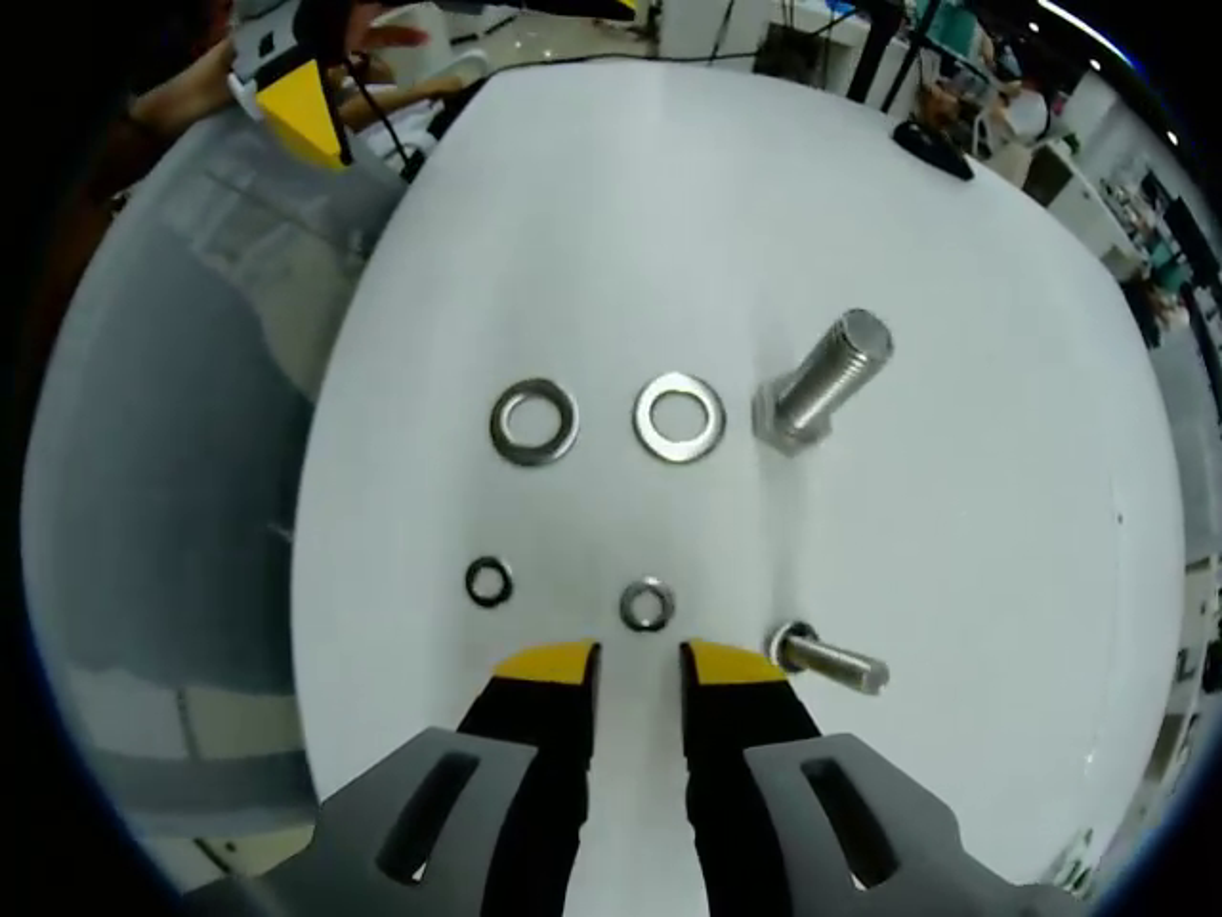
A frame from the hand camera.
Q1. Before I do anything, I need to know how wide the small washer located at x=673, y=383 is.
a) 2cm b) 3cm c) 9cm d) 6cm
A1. b

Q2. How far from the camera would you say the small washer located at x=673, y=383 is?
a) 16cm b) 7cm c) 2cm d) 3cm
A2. a

